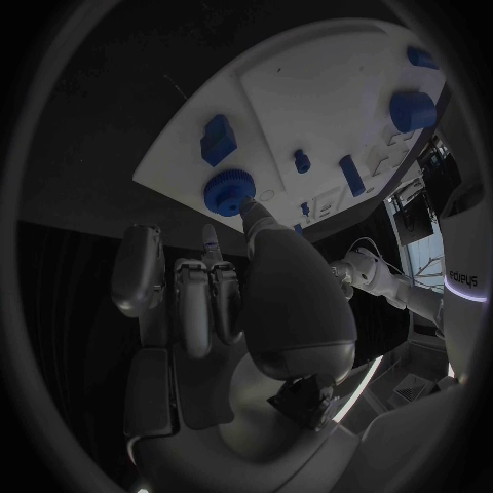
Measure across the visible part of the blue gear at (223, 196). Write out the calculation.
Actual size ≈ 5.2 cm
Edges: (211, 210), (246, 172)
Apparent size = √((246 - 211)² + (210 - 172)²) = 52 px
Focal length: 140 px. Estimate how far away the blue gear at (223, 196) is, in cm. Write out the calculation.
Distance from the camera = focal length × actual size / apparent size = 140 × 5.2 / 52 = 14.0 cm
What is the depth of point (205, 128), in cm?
8.5
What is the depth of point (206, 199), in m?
0.144
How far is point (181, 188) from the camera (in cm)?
13.5
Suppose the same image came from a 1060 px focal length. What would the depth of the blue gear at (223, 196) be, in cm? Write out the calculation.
Distance from the camera = focal length × actual size / apparent size = 1060 × 5.2 / 52 = 106.0 cm
